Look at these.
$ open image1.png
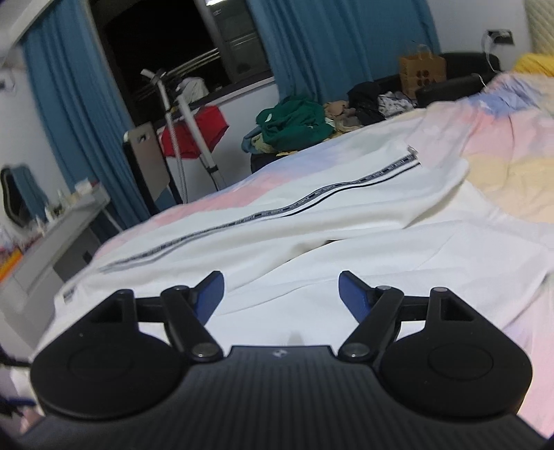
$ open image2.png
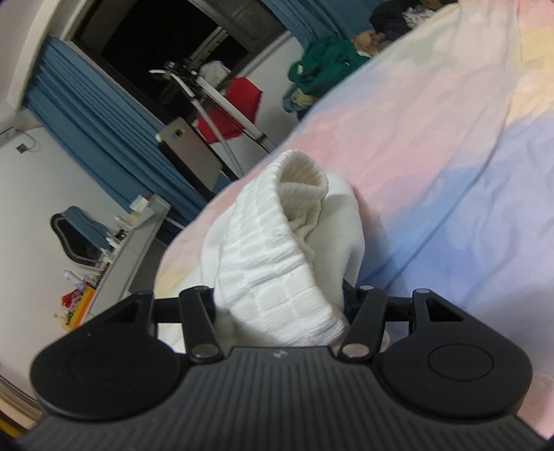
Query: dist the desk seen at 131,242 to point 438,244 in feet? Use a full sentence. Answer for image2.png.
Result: The distance separating the desk seen at 131,242 and point 438,244 is roughly 5.4 feet.
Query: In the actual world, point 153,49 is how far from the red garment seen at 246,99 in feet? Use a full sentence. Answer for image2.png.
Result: Between point 153,49 and the red garment seen at 246,99, the distance is 3.6 feet.
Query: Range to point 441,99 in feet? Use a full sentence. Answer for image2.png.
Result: Seen from the camera, point 441,99 lies at a depth of 0.8 feet.
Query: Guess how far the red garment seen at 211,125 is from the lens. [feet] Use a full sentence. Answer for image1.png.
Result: Measured from the camera, the red garment seen at 211,125 is 4.3 feet away.
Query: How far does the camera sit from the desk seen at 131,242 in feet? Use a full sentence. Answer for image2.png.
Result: From where the picture was taken, the desk seen at 131,242 is about 4.7 feet away.
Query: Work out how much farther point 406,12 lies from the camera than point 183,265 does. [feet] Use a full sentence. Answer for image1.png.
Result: From the viewpoint, point 406,12 is farther than point 183,265 by approximately 2.6 feet.
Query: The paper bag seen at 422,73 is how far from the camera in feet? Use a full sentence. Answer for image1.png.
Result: Relative to the camera, the paper bag seen at 422,73 sits at a depth of 4.0 feet.
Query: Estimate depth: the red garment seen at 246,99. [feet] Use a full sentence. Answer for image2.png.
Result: From where the picture was taken, the red garment seen at 246,99 is about 4.0 feet away.
